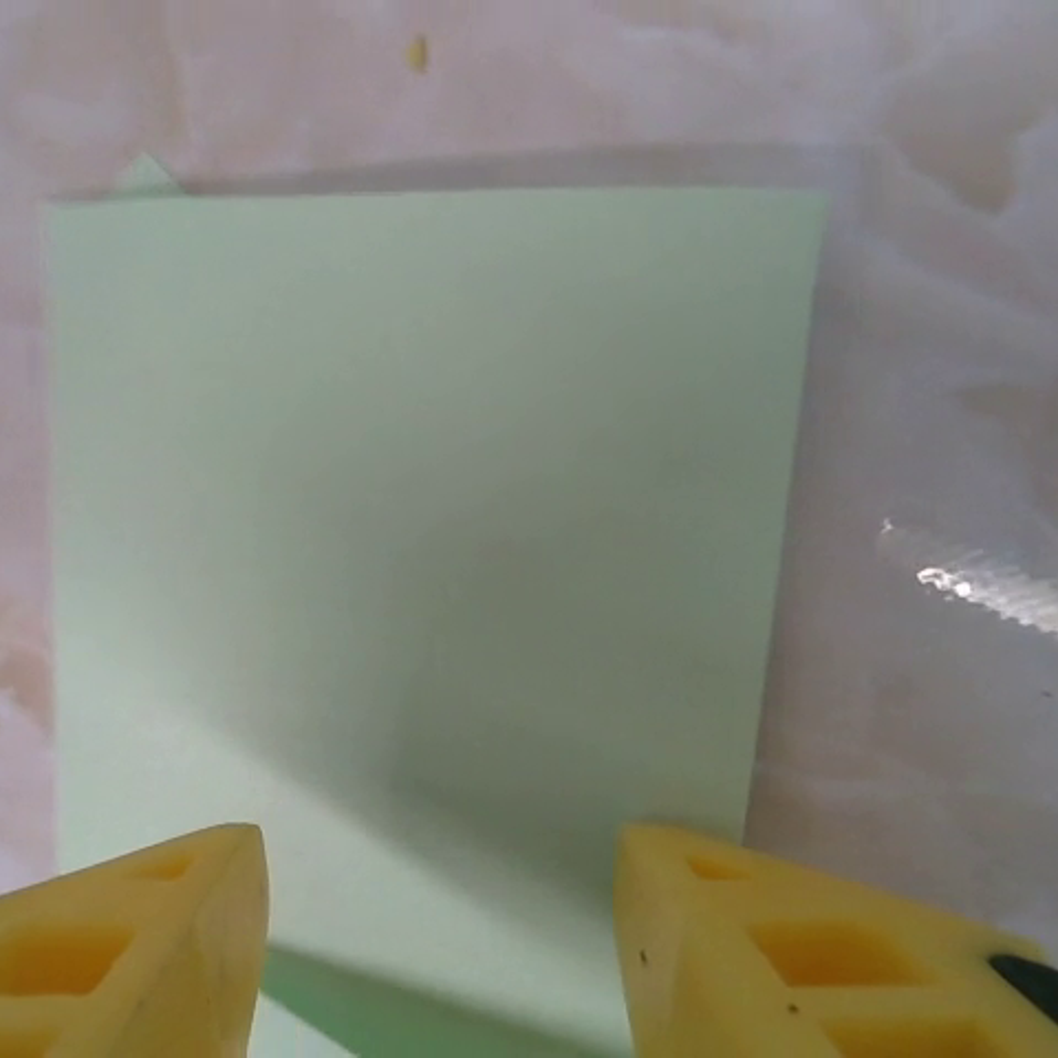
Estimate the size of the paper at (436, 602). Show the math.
Real size ~ 9.8 cm
Edges: (436, 195), (436, 992)
Size in the image = 992 - 195 = 797 px
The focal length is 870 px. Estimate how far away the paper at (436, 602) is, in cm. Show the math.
Distance = focal length * real size / size in the image = 870 * 9.8 / 797 = 10.7 cm
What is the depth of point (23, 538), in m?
0.120
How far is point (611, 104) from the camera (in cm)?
8.9
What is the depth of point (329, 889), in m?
0.114
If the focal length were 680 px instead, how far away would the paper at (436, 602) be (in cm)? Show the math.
Distance = focal length * real size / size in the image = 680 * 9.8 / 797 = 8.4 cm
